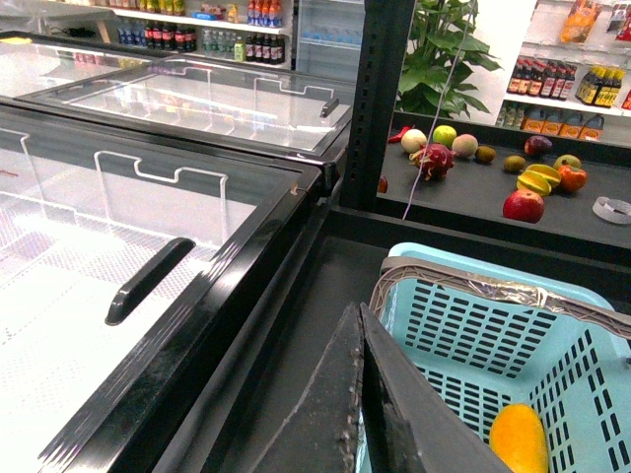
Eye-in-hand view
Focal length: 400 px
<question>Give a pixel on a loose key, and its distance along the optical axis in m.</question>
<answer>I don't see the loose key anywhere in the frame.</answer>
<question>Estimate the distance that separates the mango seen at (520, 441) and the surface at (194, 180).</question>
<answer>0.746 m</answer>
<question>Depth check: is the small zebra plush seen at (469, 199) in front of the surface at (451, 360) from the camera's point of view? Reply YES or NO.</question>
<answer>I'd need a view that shows the small zebra plush, and this one doesn't.</answer>
